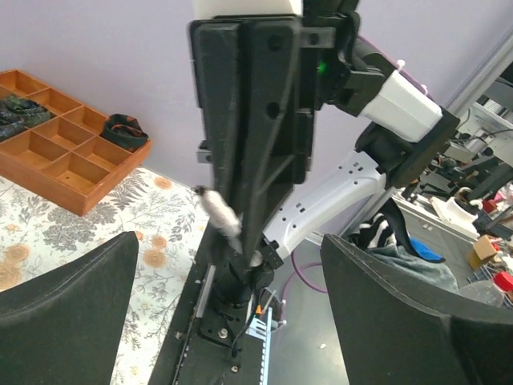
**Question:** How far would the fingers have to move in a straight line to touch the marker at 219,213?
**Answer:** ~0.6 inches

